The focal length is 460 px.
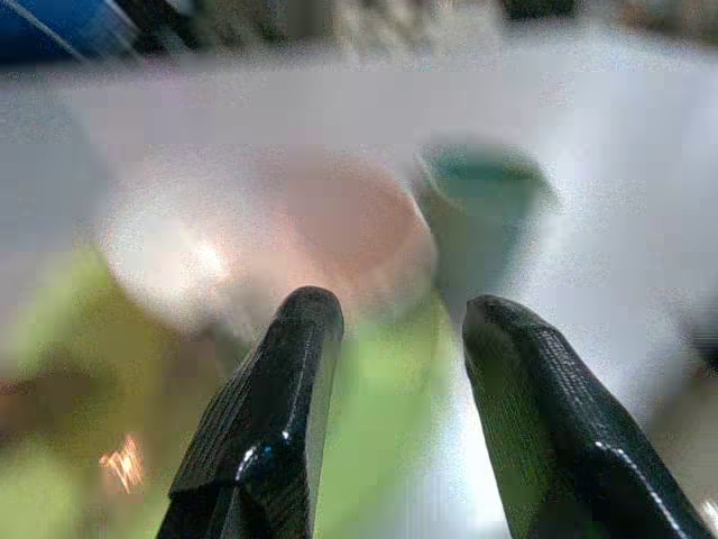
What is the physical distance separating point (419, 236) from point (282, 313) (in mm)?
144

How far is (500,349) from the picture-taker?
0.078 metres

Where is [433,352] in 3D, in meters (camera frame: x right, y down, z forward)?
(0.037, 0.042, 0.236)

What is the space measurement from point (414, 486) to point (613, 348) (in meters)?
0.162

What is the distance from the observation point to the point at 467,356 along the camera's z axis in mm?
100

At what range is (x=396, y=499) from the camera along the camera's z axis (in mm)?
188

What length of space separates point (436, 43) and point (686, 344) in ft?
2.457

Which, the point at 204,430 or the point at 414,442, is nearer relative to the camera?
the point at 204,430

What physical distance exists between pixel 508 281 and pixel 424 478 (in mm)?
152

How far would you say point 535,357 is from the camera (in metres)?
0.071

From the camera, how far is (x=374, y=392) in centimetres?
21.8

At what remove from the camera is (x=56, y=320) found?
225 mm

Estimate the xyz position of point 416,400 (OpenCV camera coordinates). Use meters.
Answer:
(0.026, 0.061, 0.215)

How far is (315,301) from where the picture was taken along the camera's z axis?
0.292 feet

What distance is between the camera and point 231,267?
0.258 meters

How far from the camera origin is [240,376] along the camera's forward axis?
0.068 m

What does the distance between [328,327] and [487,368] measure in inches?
1.22

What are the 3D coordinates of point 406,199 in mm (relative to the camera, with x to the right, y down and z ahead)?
(25, -39, 251)

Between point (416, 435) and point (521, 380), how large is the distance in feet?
0.482

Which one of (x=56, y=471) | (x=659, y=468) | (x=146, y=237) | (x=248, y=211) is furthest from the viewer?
(x=248, y=211)

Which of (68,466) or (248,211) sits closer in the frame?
(68,466)

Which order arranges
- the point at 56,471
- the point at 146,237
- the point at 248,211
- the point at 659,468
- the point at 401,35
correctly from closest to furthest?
the point at 659,468 < the point at 56,471 < the point at 146,237 < the point at 248,211 < the point at 401,35

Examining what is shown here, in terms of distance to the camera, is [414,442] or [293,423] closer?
[293,423]
